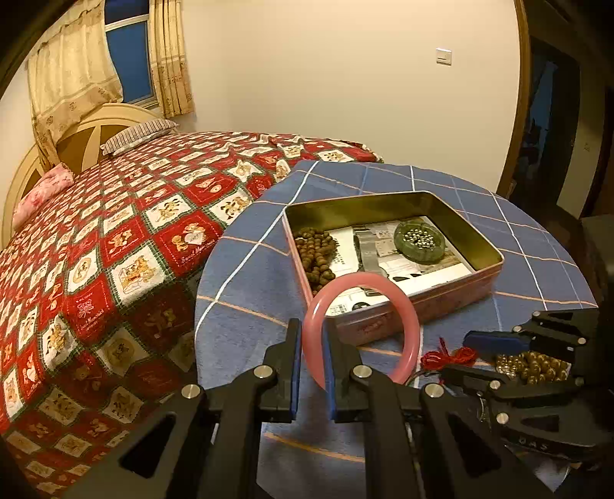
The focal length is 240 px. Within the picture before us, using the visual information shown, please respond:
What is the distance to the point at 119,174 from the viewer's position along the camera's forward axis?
681 mm

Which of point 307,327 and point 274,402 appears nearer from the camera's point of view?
point 274,402

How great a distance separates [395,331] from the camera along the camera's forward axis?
178mm

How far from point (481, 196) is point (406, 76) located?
44.05 inches

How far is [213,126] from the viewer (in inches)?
77.79

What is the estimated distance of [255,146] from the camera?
590 millimetres

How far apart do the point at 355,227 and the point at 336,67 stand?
150.6 cm

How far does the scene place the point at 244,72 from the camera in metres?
1.53

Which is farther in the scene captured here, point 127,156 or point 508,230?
point 127,156

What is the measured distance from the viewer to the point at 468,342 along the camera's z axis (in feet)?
0.52

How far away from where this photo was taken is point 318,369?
0.12 meters

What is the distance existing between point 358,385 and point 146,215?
42.3 cm

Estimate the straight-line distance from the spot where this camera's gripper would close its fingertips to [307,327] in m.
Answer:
0.01

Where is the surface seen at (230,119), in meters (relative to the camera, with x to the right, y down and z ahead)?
(-0.808, -1.492, 1.994)

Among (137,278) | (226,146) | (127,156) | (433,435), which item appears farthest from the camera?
(127,156)

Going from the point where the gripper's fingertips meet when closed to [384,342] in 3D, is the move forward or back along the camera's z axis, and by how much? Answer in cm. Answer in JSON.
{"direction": "forward", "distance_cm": 4.8}

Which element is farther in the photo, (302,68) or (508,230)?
(302,68)

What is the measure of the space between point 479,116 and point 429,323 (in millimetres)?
1335

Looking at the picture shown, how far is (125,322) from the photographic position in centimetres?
23.9

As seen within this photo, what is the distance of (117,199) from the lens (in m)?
0.46

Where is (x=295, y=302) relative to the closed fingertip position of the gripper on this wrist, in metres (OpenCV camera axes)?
(-0.012, -0.001, 0.074)

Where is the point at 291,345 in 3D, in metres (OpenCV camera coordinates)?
(-0.008, 0.035, 0.098)

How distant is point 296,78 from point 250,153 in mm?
1384

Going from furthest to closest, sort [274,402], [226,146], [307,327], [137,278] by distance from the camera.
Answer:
[226,146] > [137,278] > [307,327] > [274,402]

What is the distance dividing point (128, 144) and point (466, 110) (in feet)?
7.06

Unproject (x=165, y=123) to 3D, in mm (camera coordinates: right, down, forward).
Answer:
(-1093, -1069, 1306)

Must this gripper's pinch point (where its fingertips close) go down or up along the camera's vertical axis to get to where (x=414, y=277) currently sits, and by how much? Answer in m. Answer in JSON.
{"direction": "up", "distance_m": 0.022}
